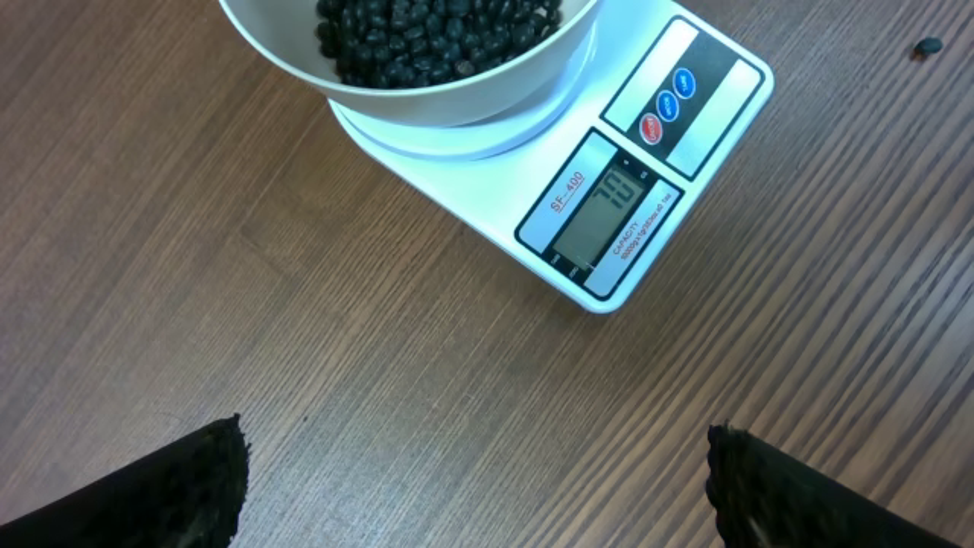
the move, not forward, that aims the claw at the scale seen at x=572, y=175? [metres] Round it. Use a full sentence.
The in-plane displacement between the gripper axis and the scale amounts to 0.04 metres to the right and 0.01 metres up.
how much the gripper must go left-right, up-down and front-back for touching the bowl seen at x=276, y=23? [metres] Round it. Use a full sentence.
Expressed in the hand's own frame, the displacement to the bowl is 0.09 metres to the left, 0.08 metres up and 0.16 metres forward.
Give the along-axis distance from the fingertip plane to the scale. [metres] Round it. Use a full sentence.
Depth-wise, along the approach, the scale lies in front of the fingers by 0.17 metres.
